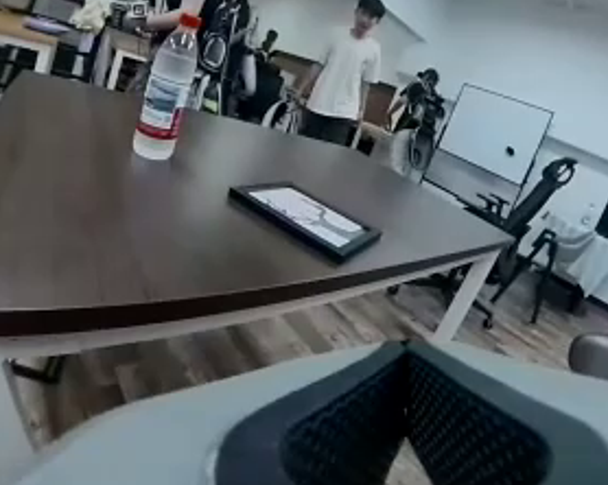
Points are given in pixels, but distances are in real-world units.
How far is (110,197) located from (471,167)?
370.8cm

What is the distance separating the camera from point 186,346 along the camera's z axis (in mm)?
1197

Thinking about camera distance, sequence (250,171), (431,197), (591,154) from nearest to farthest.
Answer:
(250,171) → (431,197) → (591,154)

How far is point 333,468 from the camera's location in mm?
77

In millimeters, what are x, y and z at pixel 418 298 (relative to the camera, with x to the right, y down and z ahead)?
(680, 358, 1949)

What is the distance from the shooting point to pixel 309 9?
4486 millimetres

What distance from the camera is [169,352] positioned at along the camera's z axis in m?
1.147

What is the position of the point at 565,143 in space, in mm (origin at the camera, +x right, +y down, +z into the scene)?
(2638, -960, 2565)

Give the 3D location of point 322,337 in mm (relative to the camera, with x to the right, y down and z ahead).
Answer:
(70, 408, 1444)

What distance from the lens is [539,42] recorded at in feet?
8.482

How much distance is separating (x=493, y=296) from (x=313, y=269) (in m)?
2.322

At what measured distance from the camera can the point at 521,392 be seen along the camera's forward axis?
0.206ft

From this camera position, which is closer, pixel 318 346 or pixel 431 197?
pixel 431 197

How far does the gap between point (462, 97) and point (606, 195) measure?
2.000m

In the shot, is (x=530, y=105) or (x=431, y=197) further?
(x=530, y=105)

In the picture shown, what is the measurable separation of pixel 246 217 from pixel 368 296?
4.820 feet

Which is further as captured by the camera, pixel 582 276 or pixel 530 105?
pixel 530 105

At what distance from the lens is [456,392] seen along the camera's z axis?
7.4cm

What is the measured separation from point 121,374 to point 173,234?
0.874m

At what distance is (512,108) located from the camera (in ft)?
9.469

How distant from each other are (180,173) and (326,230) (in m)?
0.240

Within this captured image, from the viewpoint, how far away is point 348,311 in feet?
5.457

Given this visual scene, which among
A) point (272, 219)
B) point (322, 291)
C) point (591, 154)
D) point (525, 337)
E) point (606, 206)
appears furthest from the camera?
point (591, 154)
